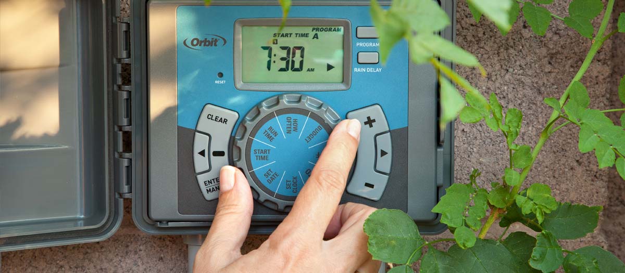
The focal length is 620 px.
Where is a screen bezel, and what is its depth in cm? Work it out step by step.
Position in the image: (292, 85)
Edge pixels: (234, 55), (351, 55)
Span in the image = 351 - 234 = 117 px
True span ~ 7.3 cm
Distance = focal length * true span / span in the image = 620 * 7.3 / 117 = 38.7 cm
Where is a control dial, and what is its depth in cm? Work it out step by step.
Position in the image: (282, 146)
Edge pixels: (257, 199), (307, 96)
Span in the image = sqrt((307 - 257)**2 + (199 - 96)**2) = 114 px
True span ~ 7.1 cm
Distance = focal length * true span / span in the image = 620 * 7.1 / 114 = 38.6 cm
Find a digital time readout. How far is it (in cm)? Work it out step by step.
Position in the image: (291, 54)
Edge pixels: (241, 54), (343, 53)
Span in the image = sqrt((343 - 241)**2 + (54 - 53)**2) = 102 px
True span ~ 6.3 cm
Distance = focal length * true span / span in the image = 620 * 6.3 / 102 = 38.3 cm
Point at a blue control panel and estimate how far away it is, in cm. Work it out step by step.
Position in the image: (287, 114)
Edge pixels: (178, 88), (407, 119)
Span in the image = sqrt((407 - 178)**2 + (119 - 88)**2) = 231 px
True span ~ 14.3 cm
Distance = focal length * true span / span in the image = 620 * 14.3 / 231 = 38.4 cm
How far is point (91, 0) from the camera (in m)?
0.39
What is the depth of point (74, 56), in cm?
39.3
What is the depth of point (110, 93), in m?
0.40
